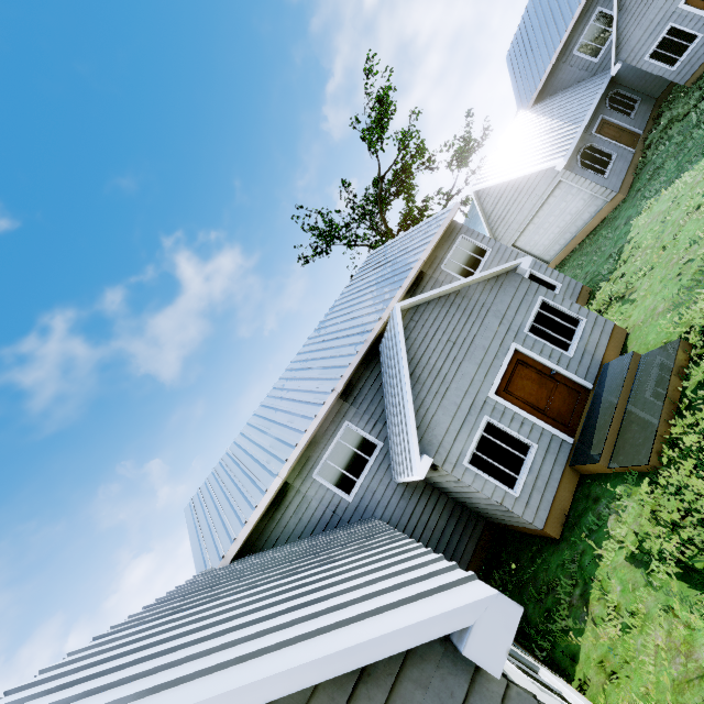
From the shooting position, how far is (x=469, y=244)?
14.3 metres

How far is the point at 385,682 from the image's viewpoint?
2.67m

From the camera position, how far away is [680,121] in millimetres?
14977

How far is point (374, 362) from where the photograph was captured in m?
12.1

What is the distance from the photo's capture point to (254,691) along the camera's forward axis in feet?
7.80

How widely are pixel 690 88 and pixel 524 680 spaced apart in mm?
23428

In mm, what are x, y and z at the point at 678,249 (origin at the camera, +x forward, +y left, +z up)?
(9734, -9020, 2844)

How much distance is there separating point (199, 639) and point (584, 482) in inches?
322

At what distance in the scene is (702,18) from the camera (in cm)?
1413

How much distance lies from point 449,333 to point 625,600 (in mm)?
6081

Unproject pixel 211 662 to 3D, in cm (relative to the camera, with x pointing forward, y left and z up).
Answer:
(281, 112, -248)

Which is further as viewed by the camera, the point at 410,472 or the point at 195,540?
the point at 195,540

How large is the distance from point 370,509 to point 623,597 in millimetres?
6167

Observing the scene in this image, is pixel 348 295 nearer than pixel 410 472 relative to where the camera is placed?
No

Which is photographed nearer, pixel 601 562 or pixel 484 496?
pixel 601 562

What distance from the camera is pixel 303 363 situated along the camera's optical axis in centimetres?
1555

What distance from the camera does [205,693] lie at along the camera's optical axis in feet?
7.98

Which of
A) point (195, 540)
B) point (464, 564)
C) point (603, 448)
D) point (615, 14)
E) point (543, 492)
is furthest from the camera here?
point (615, 14)

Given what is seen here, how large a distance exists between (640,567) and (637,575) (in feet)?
0.49

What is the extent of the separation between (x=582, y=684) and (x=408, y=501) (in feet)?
18.0

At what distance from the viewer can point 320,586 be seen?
13.7ft

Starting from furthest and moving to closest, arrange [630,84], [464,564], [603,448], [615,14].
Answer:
[630,84] → [615,14] → [464,564] → [603,448]

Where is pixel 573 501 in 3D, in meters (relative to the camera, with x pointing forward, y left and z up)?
(8.03, -5.06, -3.40)
